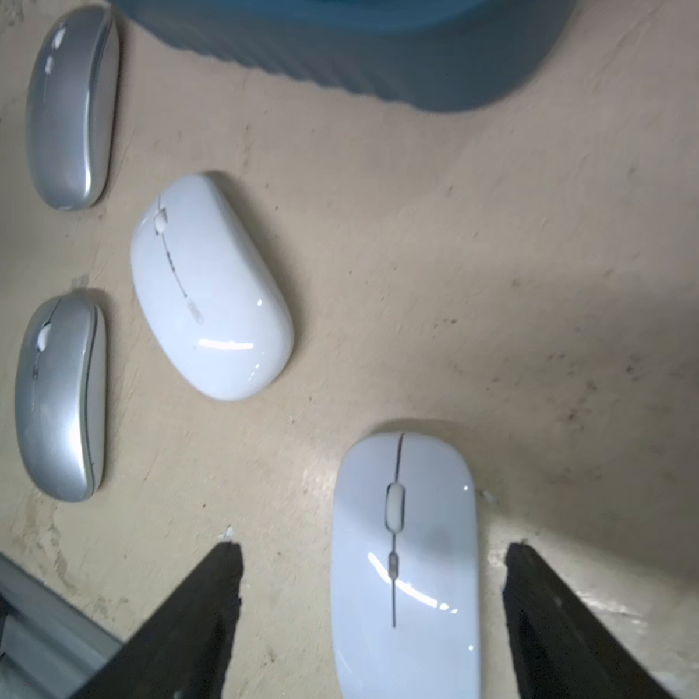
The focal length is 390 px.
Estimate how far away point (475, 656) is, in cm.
13.7
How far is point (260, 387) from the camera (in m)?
0.181
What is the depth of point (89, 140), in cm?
22.2
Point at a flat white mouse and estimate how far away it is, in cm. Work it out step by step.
Pixel: (403, 564)
Edges: (329, 567), (480, 564)
Span in pixels = sqrt((480 - 329)**2 + (567 - 564)**2) = 151 px
Physical span ~ 5.5 cm
Distance = focal length * physical span / span in pixels = 390 * 5.5 / 151 = 14.2 cm
